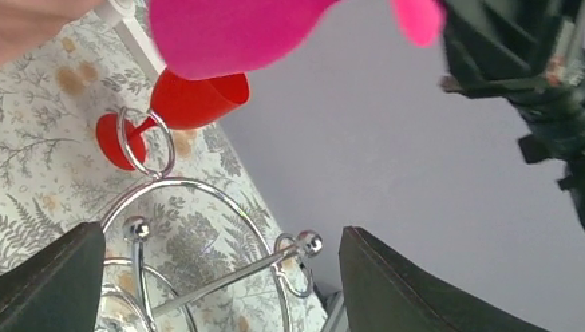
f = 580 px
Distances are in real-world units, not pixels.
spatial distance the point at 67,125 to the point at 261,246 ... 33.9 cm.
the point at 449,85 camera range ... 41.0 cm.
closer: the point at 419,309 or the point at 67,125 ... The point at 419,309.
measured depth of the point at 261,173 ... 96.6 cm.
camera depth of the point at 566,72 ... 36.7 cm.
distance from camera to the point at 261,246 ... 82.9 cm.
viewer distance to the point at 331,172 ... 92.9 cm.
